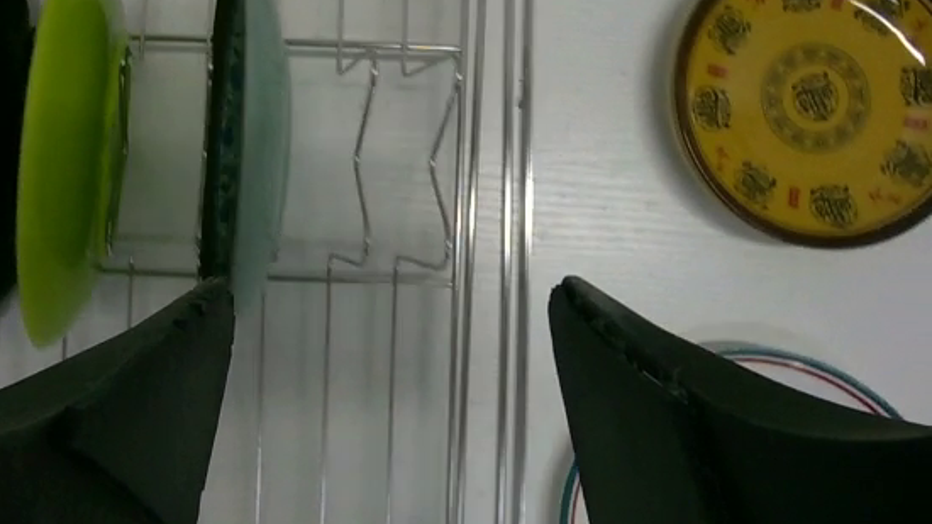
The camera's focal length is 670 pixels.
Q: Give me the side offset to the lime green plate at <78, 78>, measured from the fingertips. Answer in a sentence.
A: The sideways correction needed to align the end effector with the lime green plate at <78, 78> is 9.2cm left.
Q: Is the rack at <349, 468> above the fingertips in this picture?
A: No.
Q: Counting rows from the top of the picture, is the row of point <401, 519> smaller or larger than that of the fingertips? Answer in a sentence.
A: The row number is larger for point <401, 519>.
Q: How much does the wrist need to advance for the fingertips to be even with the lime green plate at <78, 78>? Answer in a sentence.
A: Along the gripper's pointing direction, the lime green plate at <78, 78> lies ahead of the fingertips by 7.4cm.
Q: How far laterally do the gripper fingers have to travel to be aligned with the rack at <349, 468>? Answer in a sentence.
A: In the left-right direction, the rack at <349, 468> is displaced from the claw by 2.1cm left.
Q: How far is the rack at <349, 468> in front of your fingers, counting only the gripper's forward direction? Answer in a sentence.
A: The forward distance from the fingertips along the gripper's pointing direction to the rack at <349, 468> is 3.0cm.
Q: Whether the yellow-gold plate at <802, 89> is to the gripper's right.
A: Yes.
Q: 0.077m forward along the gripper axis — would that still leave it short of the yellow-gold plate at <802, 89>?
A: Yes.
